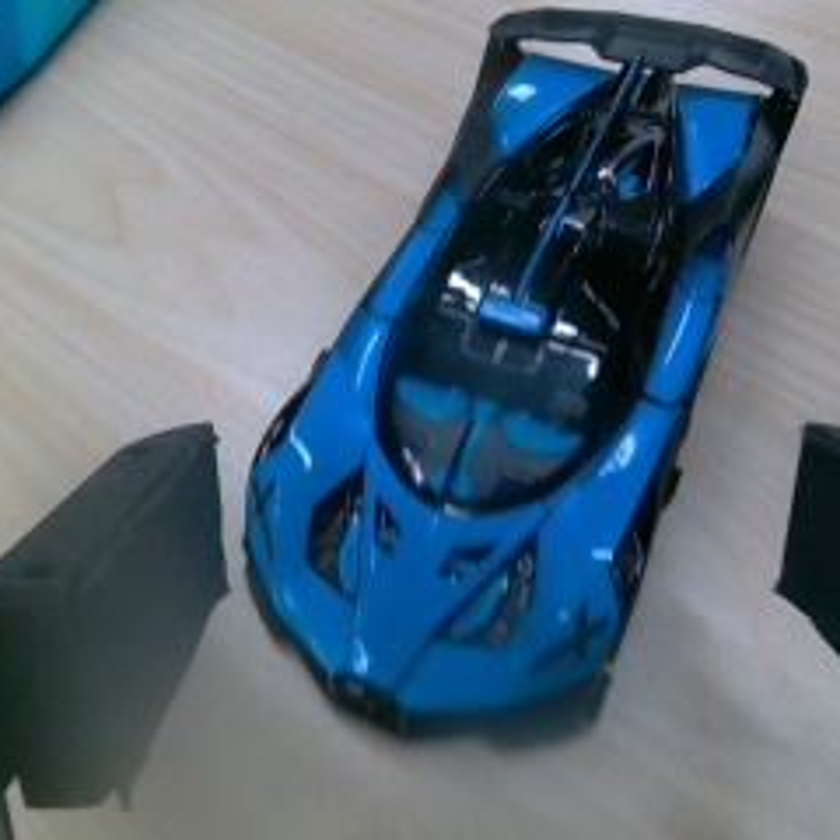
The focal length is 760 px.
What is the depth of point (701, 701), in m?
0.125
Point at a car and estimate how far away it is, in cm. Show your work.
Position in the image: (467, 474)
Edges: (356, 308), (687, 422)
Span in the image = √((687 − 356)² + (422 − 308)²) = 350 px
True span ≈ 6.1 cm
Distance = focal length × true span ÷ span in the image = 760 × 6.1 ÷ 350 = 13.2 cm
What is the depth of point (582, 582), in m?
0.114
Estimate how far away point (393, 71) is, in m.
0.216
